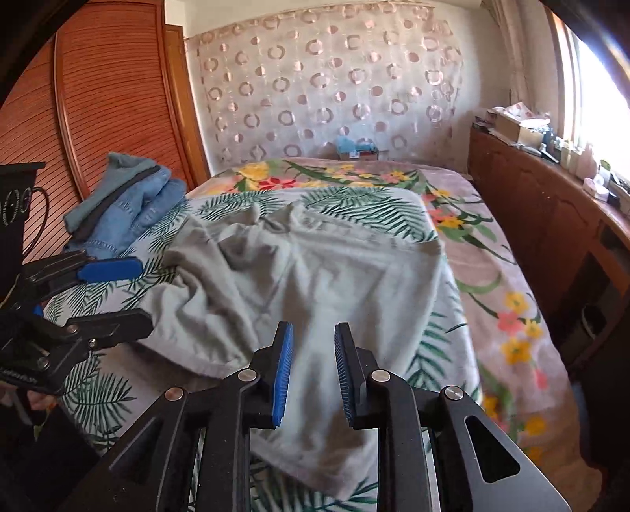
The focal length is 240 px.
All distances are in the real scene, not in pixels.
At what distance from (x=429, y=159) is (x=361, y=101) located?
716 mm

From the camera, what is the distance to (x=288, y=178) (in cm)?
118.7

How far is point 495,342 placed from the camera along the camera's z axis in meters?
0.400

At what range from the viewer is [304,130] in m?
1.787

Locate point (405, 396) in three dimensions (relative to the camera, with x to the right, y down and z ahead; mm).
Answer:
(29, 39, 64)

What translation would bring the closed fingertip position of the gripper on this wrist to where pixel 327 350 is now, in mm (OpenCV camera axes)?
(9, 21, 38)

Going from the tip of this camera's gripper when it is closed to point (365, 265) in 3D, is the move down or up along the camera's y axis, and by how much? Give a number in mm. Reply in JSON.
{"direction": "up", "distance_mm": 41}

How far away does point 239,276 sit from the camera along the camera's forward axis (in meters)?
0.241

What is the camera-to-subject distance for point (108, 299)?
0.243 meters

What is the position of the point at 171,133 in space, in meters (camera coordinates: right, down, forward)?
(-0.769, -0.744, 1.012)

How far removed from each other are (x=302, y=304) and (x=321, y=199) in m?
0.222

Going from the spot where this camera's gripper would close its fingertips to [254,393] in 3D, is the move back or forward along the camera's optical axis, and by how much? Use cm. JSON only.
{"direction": "back", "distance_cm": 6.2}

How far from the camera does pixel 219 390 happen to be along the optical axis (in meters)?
0.065

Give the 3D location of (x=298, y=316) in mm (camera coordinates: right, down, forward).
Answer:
(-11, 37, 192)

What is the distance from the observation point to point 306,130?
5.853ft

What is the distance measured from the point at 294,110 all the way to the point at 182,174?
1087mm

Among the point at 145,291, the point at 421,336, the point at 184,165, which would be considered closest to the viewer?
the point at 421,336

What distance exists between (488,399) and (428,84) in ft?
6.541

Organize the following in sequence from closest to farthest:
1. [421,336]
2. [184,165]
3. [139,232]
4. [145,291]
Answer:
[421,336] → [145,291] → [139,232] → [184,165]

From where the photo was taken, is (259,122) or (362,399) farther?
(259,122)

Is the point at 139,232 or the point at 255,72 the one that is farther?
the point at 255,72

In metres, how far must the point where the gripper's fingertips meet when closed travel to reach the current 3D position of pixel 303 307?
0.069

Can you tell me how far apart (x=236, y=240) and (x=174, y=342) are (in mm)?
136

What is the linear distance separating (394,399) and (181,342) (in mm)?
161

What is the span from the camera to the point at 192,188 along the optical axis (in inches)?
50.52

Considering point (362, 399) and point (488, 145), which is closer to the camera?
point (362, 399)

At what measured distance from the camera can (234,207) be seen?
1.295ft
